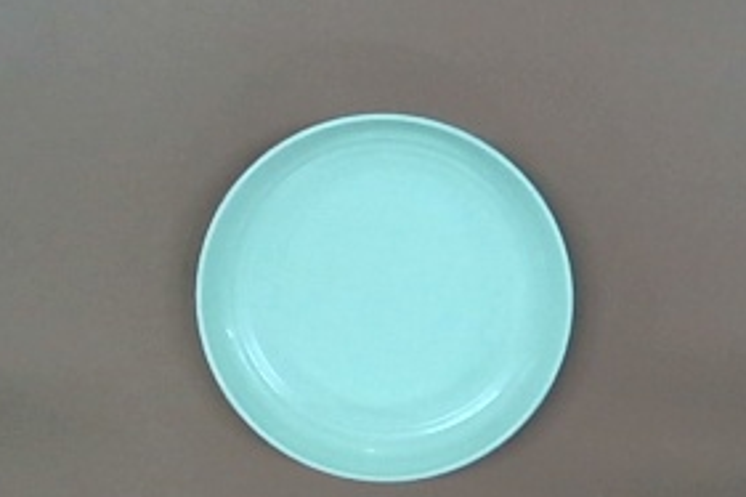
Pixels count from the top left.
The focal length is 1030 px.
At what distance from the camera does the blue plate at pixel <380, 277> appear?
Around 55.9 centimetres.

Looking at the picture, what's the actual width of the blue plate at pixel <380, 277>?
It measures about 19.8 centimetres.

